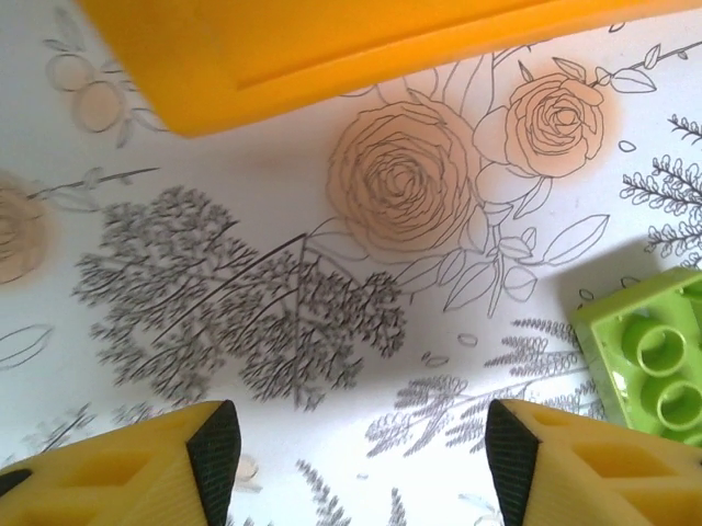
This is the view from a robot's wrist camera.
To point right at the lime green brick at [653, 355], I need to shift 0.076 m to the right and 0.002 m up.
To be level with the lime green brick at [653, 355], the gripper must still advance 0.020 m.
